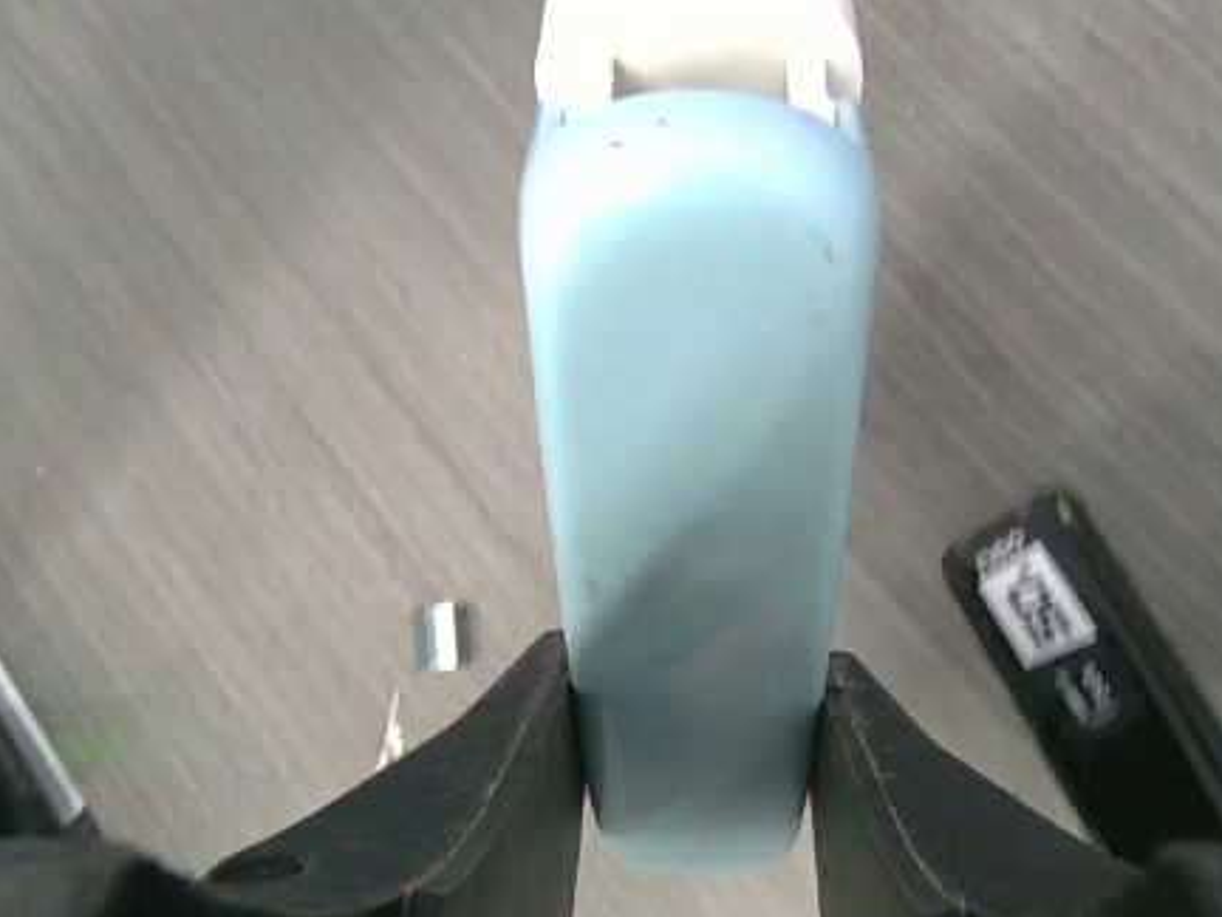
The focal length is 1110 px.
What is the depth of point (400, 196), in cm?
28.7
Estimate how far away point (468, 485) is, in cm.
28.0
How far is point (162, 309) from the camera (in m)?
0.315
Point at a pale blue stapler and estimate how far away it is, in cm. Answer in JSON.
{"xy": [700, 210], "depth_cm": 8.0}
